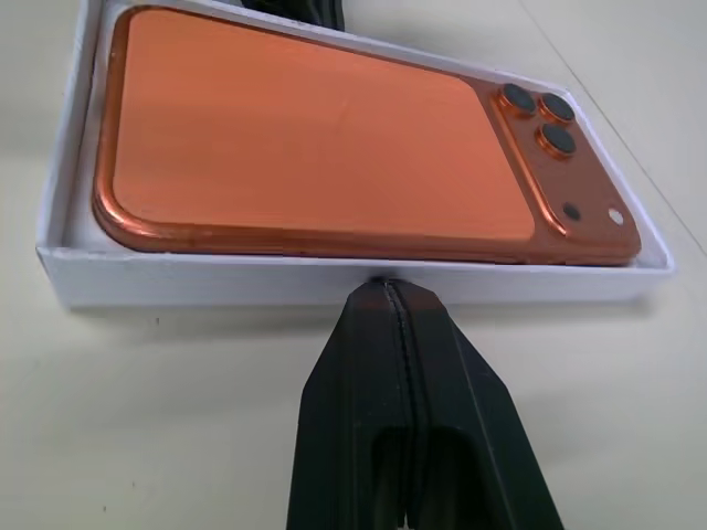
<question>What's the z-distance of the white box at (220, 283) from the camera in cm? Round it.</question>
<answer>Approx. 9 cm.</answer>
<question>What depth does the camera see pixel (96, 395) at in cm? Round it.</question>
<answer>Approx. 9 cm.</answer>
<question>What's the distance between pixel (417, 329) and the white box at (220, 283) in cm? Round it.</question>
<answer>Approx. 4 cm.</answer>
<question>Give the depth of pixel (166, 381) relative to the camera. In cm, please. Round it.</question>
<answer>Approx. 9 cm.</answer>
<question>In terms of depth, which comes first from the camera: pixel (586, 216) or pixel (417, 329)?</question>
<answer>Pixel (417, 329).</answer>
